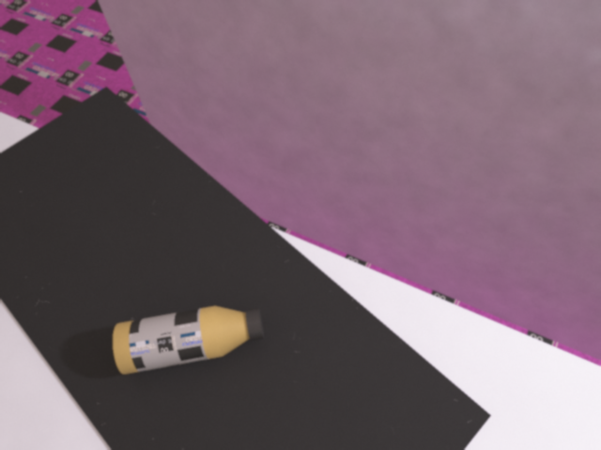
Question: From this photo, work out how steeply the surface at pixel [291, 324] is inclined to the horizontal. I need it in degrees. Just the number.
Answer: 0

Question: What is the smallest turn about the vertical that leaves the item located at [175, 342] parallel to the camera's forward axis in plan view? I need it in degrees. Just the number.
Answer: 85

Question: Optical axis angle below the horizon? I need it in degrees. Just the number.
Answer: 58

